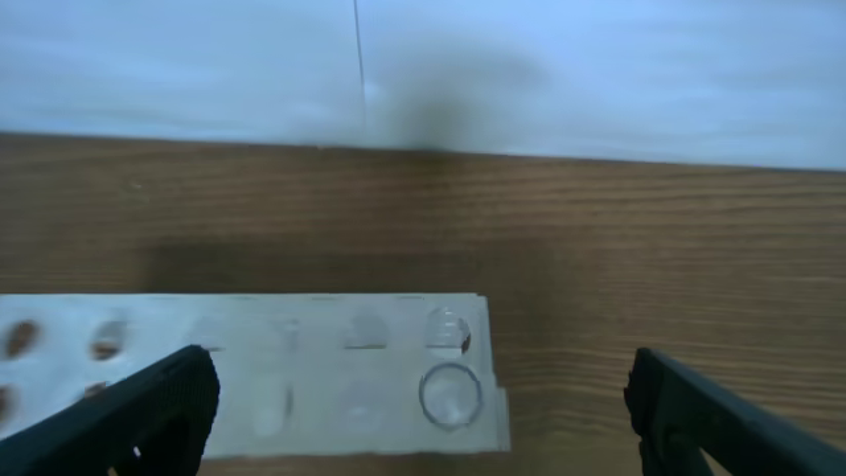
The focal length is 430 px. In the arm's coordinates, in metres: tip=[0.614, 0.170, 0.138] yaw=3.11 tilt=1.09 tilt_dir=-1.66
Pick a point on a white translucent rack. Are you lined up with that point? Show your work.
White translucent rack: pixel (357, 370)
Where the gripper would land, going straight down: (417, 403)
Error right in the picture ≈ -0.022 m
Error up in the picture ≈ 0.011 m
Picture right, in the arm's axes = (cos(yaw), sin(yaw)) = (cos(3.11), sin(3.11)) = (-1.000, 0.032)
Picture up, in the arm's axes = (-sin(yaw), cos(yaw)) = (-0.032, -1.000)
Move = error right * picture right + error up * picture up = -0.022 * (-1.000, 0.032) + 0.011 * (-0.032, -1.000) = (0.022, -0.012) m
Goal = tip + move = (0.614, 0.170) + (0.022, -0.012) = (0.636, 0.158) m
Distance to move = sqrt(0.022^2 + (-0.012)^2) = 0.025 m
Lined up (within 0.02 m)? 0.025 >= 0.02, so no
